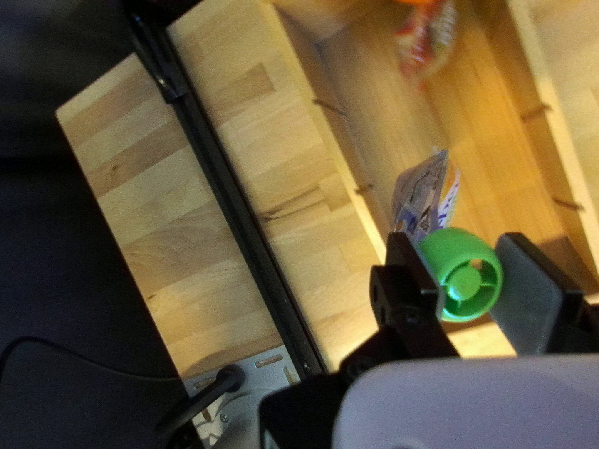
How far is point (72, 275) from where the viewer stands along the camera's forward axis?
743mm

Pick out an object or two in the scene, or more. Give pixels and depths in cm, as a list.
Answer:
- baby food pouch [419, 195]: 18.0 cm
- orange-capped package [429, 41]: 25.5 cm

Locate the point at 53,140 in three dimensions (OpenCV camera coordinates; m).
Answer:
(-0.439, -0.149, 0.763)

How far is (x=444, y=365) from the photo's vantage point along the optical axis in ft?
0.27

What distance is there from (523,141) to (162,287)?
34.4 centimetres

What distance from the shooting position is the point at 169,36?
0.40 metres

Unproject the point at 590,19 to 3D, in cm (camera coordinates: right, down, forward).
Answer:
(19.9, -14.0, 31.0)

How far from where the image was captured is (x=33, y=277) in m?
0.68

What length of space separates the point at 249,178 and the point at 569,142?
241 millimetres

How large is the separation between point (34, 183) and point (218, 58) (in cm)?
55.6

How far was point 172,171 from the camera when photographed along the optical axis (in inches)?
16.37

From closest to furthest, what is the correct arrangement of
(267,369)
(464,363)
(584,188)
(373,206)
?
(464,363) < (584,188) < (373,206) < (267,369)

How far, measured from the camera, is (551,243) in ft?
1.07

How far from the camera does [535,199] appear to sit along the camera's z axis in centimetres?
32.7

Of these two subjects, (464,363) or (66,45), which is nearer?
(464,363)

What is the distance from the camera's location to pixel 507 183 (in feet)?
1.08

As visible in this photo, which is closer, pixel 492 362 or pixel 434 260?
pixel 492 362

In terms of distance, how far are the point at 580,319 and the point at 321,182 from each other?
267 mm
